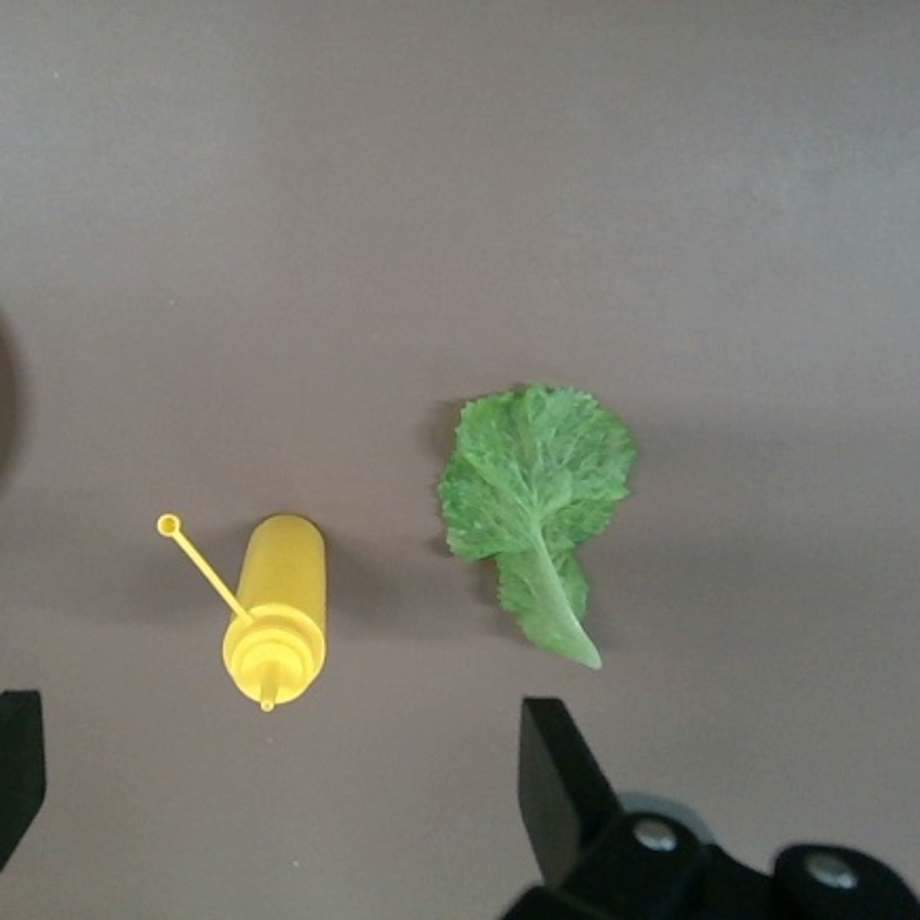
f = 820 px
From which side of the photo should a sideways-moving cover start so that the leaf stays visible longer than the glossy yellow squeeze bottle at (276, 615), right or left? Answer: left
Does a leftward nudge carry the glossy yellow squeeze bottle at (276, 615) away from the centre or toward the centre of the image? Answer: away from the centre
